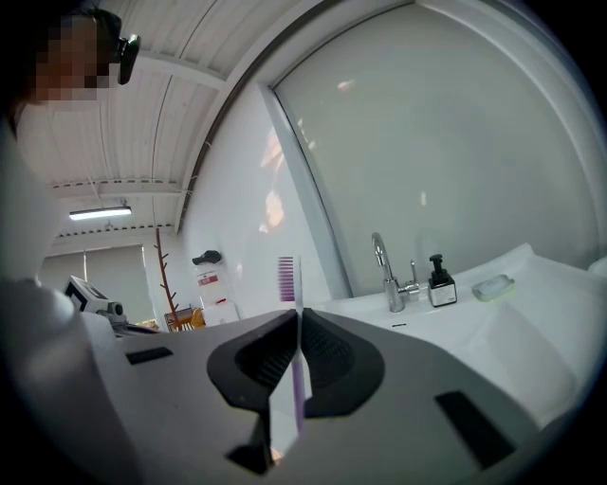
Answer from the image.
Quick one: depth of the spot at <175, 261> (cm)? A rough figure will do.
288

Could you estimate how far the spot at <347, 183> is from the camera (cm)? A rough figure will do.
66

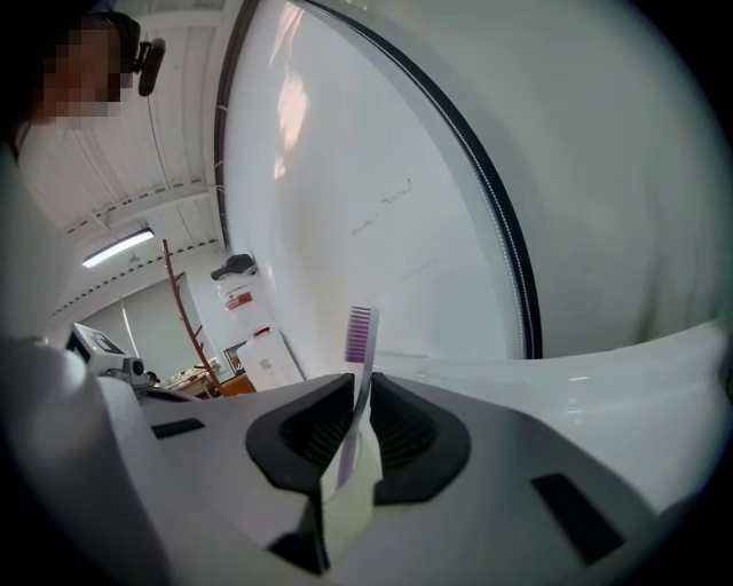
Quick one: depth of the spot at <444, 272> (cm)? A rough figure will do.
16

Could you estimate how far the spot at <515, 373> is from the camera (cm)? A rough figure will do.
13

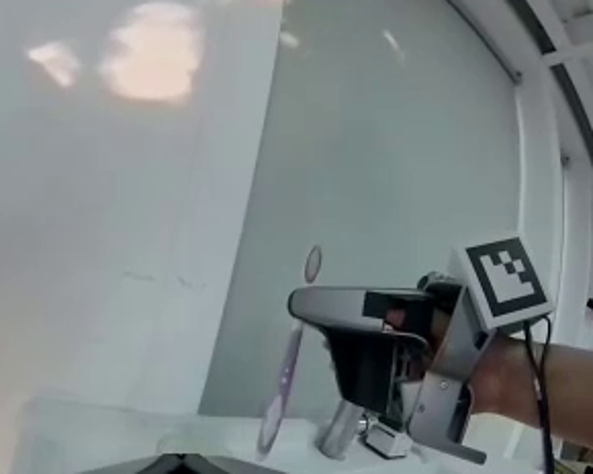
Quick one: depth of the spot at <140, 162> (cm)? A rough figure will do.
37

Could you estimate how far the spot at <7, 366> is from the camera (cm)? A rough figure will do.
24

